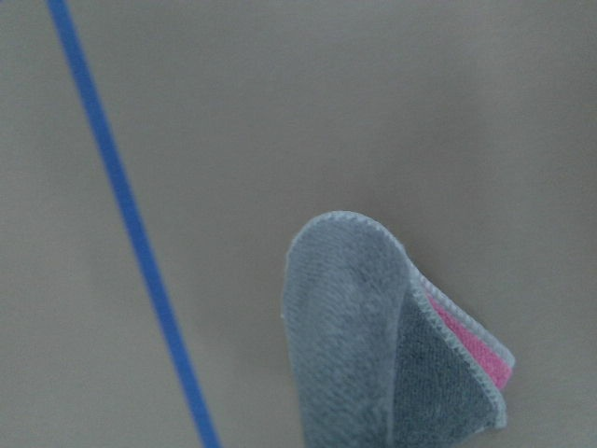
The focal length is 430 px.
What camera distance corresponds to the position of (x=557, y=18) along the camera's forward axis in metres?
0.19

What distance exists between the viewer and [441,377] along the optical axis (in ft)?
0.65

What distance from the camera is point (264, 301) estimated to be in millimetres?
219

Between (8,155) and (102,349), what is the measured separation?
0.12 meters

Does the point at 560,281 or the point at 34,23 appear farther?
the point at 34,23

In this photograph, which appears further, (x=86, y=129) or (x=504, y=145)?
(x=86, y=129)

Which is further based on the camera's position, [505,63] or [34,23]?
[34,23]

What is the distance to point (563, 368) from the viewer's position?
0.662 ft

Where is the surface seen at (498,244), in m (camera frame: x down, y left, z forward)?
(0.010, -0.092, 0.201)

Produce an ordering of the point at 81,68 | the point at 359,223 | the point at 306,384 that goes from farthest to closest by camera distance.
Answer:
the point at 81,68 → the point at 359,223 → the point at 306,384

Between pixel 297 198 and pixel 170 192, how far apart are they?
0.215ft

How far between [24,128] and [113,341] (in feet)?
0.40

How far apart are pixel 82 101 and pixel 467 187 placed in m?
0.20

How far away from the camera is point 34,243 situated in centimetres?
23.4

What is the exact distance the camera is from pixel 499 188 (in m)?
0.20

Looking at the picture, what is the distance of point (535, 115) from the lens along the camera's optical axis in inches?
7.55

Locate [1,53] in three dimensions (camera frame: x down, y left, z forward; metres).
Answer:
(-0.089, 0.156, 0.225)

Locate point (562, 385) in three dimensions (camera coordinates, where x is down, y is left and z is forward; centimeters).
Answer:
(7.7, -12.4, 20.3)

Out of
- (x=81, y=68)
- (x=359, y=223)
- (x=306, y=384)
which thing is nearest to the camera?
(x=306, y=384)

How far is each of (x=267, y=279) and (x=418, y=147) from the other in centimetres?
9.7

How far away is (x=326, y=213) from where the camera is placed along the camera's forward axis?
0.21 m

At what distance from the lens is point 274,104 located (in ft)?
0.68

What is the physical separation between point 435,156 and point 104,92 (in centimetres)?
16.7
